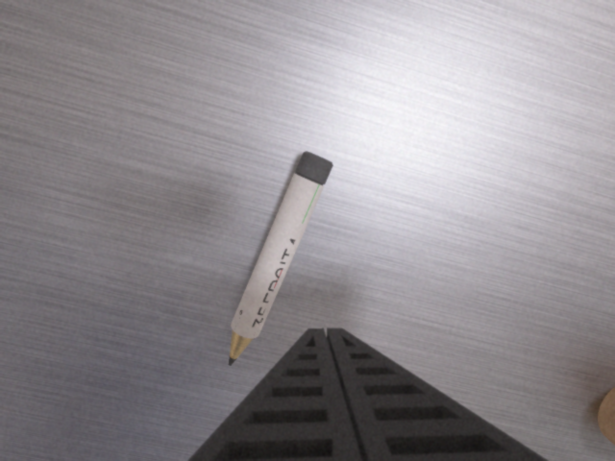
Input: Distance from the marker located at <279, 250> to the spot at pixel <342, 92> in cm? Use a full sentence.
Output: The real-world distance between the spot at pixel <342, 92> and the marker located at <279, 250> is approximately 7.3 centimeters.
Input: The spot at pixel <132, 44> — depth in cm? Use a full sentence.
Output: The spot at pixel <132, 44> lies at roughly 13.7 centimeters from the camera.
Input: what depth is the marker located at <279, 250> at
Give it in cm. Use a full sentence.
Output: Relative to the camera, the marker located at <279, 250> sits at a depth of 14.3 centimeters.
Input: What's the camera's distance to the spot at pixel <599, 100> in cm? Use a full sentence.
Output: The camera's distance to the spot at pixel <599, 100> comes out to 14.9 centimeters.
